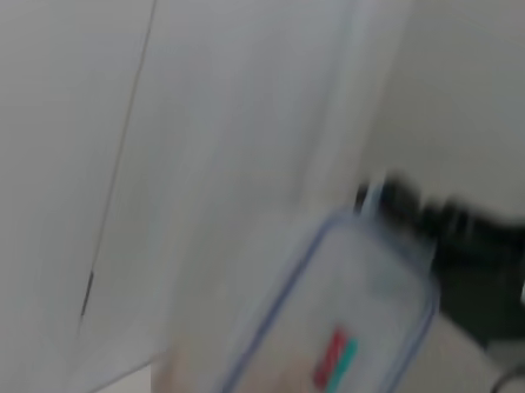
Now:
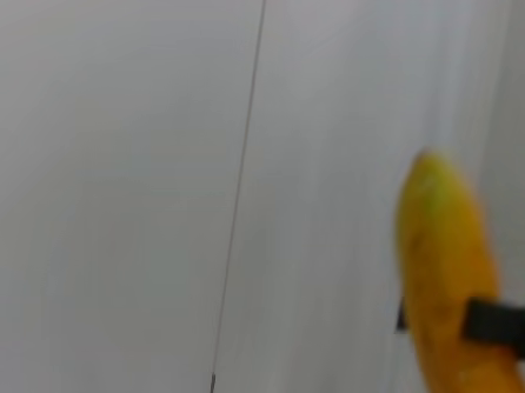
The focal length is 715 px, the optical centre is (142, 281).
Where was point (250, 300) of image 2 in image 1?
[138, 197]
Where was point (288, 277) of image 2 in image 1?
[181, 175]
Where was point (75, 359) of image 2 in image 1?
out of view
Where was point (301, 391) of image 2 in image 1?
[181, 288]
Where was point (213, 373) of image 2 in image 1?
[92, 269]
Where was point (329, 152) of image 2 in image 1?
[237, 46]
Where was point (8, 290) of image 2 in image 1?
out of view
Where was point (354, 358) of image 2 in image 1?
[237, 258]
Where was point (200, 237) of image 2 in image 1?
[90, 126]
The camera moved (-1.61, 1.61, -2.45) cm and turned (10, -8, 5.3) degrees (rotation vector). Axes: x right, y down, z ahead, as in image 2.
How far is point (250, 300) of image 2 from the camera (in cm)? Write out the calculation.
In image 1: (138, 197)
Lens distortion: small
With the camera's turn undone = (138, 197) rotated by (-10, 8, -5.3) degrees = (236, 318)
Shift in y = 318 - 300 = 18 px
Pixels from centre = 318 - 281 = 37 px
Depth = (focal length * move down - pixels from centre * move ahead) / shift = (715 * 1.61 - 37 * (-2.45)) / 18 = (1151.15 - (-90.65)) / 18 = 1241.8 / 18 = 69.0 cm
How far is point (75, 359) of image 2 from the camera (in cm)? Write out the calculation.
In image 1: out of view, so can't triangulate
Depth by eye ≈ 48.1 cm
